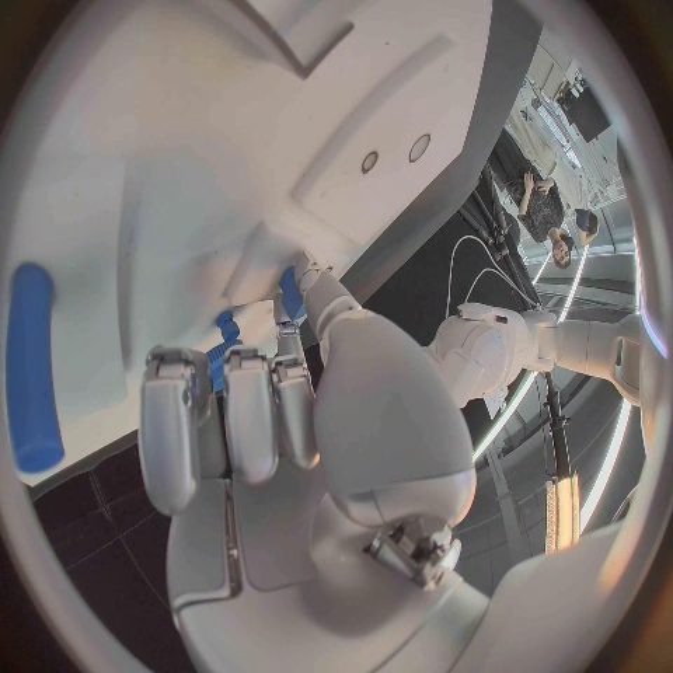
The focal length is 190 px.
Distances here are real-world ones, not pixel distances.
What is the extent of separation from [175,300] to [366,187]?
0.13 metres

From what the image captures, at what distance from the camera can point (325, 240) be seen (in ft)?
0.47

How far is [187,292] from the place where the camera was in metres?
0.08

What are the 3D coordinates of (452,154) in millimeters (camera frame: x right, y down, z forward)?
(136, -161, 148)

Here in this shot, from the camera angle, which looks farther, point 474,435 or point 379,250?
point 474,435

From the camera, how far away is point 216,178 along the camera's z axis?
0.05 metres

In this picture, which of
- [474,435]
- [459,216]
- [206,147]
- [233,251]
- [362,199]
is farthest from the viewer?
[474,435]

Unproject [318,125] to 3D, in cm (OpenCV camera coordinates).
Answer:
(-0.5, -7.3, 6.3)

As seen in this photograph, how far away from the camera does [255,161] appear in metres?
0.06

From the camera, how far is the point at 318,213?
0.10 m

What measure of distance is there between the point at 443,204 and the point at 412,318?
40.7 cm

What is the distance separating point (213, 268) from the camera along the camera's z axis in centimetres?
8.8

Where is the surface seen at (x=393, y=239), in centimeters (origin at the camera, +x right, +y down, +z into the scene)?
(10.1, -12.3, 27.8)

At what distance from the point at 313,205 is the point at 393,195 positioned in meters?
0.09

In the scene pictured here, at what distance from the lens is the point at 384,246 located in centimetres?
27.7

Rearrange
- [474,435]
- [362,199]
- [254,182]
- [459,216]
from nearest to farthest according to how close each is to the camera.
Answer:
[254,182] < [362,199] < [459,216] < [474,435]

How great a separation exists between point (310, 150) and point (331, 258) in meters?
0.10

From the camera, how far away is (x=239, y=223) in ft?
0.26

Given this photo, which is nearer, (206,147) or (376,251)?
(206,147)

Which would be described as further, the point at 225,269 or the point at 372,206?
the point at 372,206

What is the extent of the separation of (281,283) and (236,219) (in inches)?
2.36

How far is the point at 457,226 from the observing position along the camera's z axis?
1.783 feet

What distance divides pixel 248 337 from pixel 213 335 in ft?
0.18
